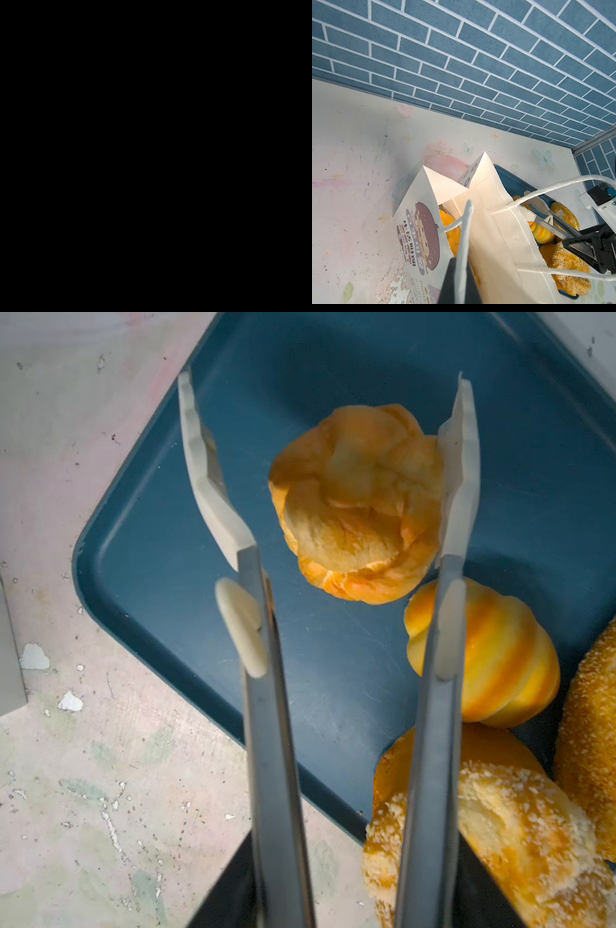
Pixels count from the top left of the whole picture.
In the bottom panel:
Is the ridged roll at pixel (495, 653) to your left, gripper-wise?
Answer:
no
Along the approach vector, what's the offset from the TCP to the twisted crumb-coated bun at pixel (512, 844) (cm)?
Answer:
approximately 4.0 cm
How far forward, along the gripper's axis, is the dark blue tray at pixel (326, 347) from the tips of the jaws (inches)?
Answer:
approximately 6.8 in
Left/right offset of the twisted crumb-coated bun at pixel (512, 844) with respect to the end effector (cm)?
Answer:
right by 7.1 cm
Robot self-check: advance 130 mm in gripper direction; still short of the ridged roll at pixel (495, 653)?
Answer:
no
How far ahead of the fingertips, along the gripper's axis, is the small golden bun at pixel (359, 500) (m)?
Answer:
approximately 0.075 m
